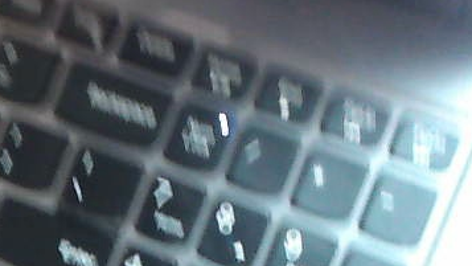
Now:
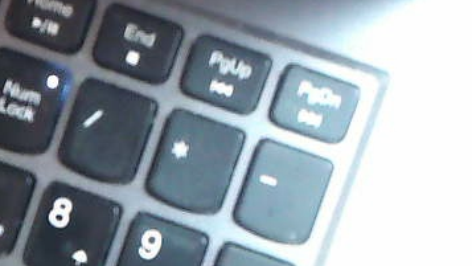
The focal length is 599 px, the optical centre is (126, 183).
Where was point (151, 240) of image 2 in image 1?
[293, 238]
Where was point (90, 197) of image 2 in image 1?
[247, 205]
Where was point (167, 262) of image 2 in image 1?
[305, 255]
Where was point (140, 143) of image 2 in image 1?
[287, 166]
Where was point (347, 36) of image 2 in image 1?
[451, 90]
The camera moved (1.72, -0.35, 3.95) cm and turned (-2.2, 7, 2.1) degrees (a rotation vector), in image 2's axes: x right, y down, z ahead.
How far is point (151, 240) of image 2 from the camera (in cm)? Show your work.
In image 1: (293, 238)
Lens distortion: small
With the camera's turn undone = (293, 238) rotated by (2.2, -7, -2.1) degrees = (217, 209)
Parallax in x = 217 - 151 = 66 px
Pixels from centre = 217 - 126 = 91 px
Depth = (focal length * move right - pixels from centre * move ahead) / parallax = (599 * 1.72 - 91 * 3.95) / 66 = (1030.28 - 359.45) / 66 = 670.83 / 66 = 10.2 cm
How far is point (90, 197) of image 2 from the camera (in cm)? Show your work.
In image 1: (247, 205)
Lens distortion: small
With the camera's turn undone = (247, 205) rotated by (2.2, -7, -2.1) degrees = (173, 179)
Parallax in x = 173 - 90 = 83 px
Pixels from centre = 173 - 126 = 47 px
Depth = (focal length * move right - pixels from centre * move ahead) / parallax = (599 * 1.72 - 47 * 3.95) / 83 = (1030.28 - 185.65) / 83 = 844.63 / 83 = 10.2 cm
